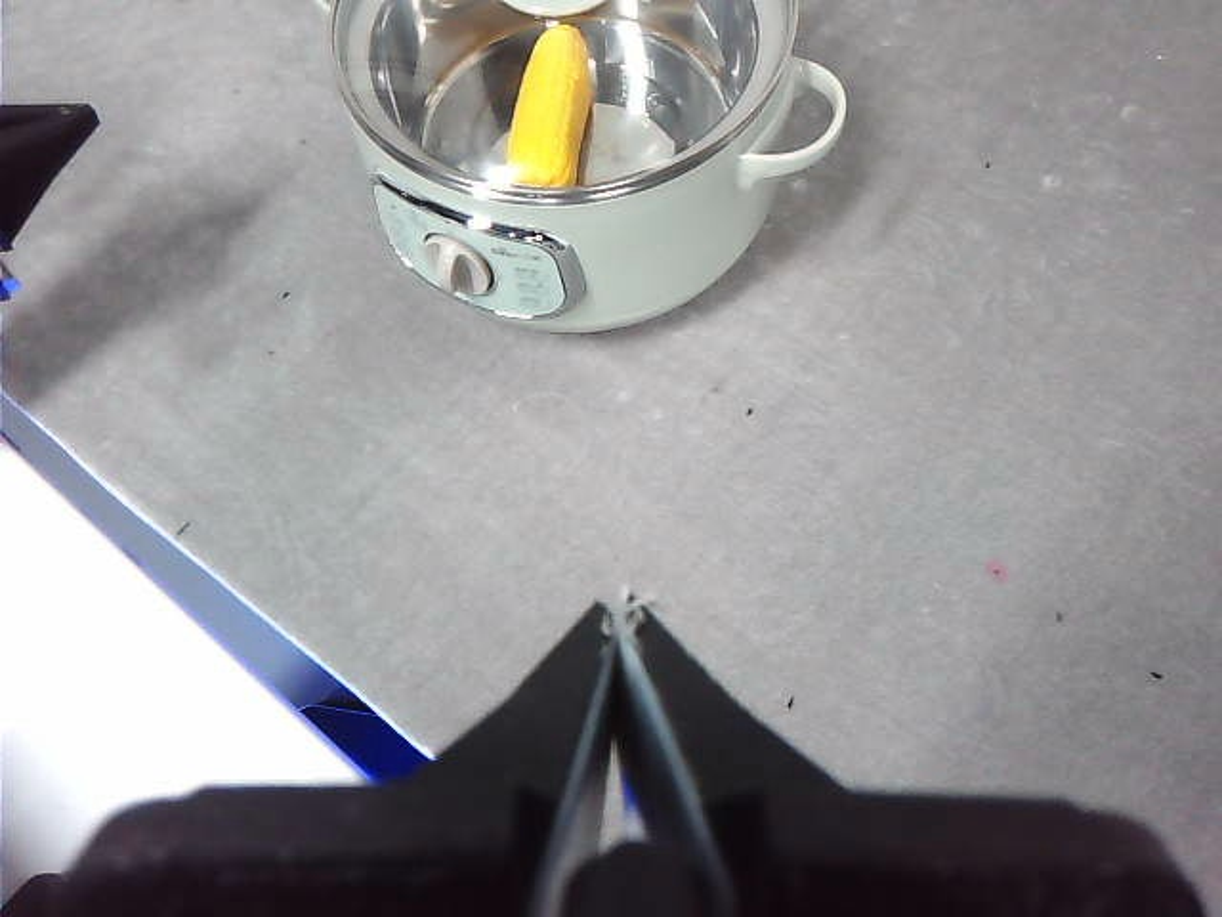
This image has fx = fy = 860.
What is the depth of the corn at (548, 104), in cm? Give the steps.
Actual size ~ 4.3 cm
Opposite edges: (519, 99), (590, 112)
Apparent size = sqrt((590 - 519)**2 + (112 - 99)**2) = 72 px
Distance from the camera = focal length * actual size / apparent size = 860 * 4.3 / 72 = 51.4 cm
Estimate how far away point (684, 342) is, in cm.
52.3
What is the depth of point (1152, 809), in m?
0.41
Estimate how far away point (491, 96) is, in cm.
54.9
